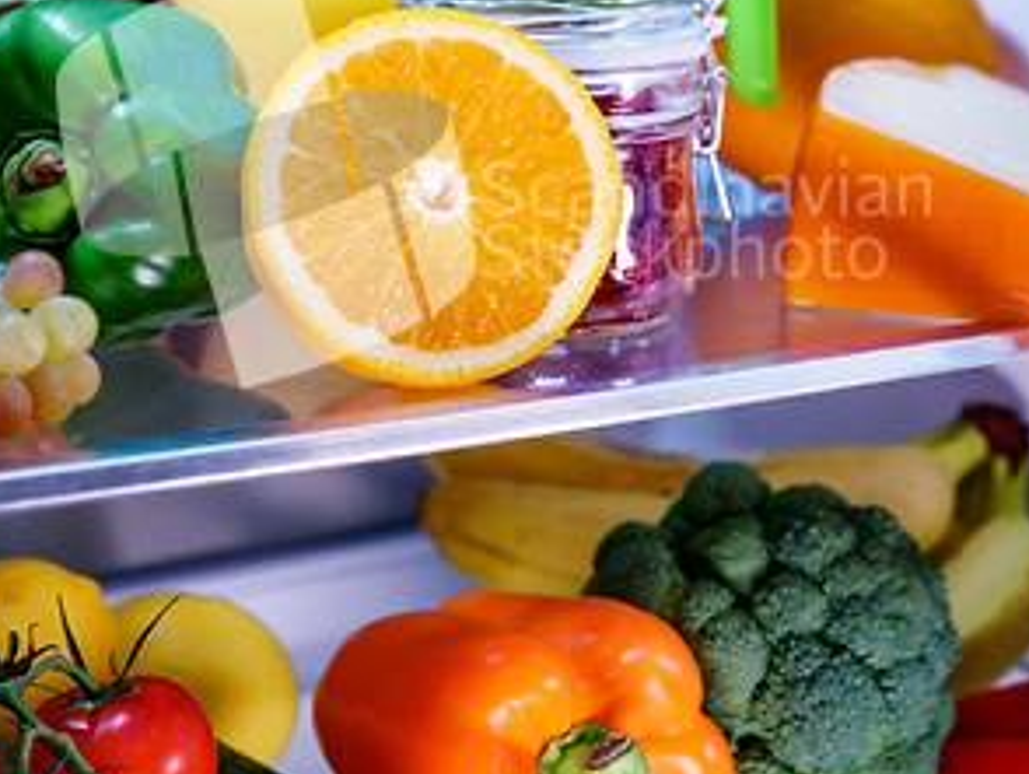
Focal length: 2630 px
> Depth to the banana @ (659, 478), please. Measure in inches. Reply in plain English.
From the lens, the banana @ (659, 478) is about 32.2 in away.
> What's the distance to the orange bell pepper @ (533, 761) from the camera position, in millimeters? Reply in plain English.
The distance from the camera to the orange bell pepper @ (533, 761) is 638 mm.
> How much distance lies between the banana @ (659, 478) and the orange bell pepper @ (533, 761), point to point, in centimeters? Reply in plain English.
From the banana @ (659, 478) to the orange bell pepper @ (533, 761) it is 19.2 cm.
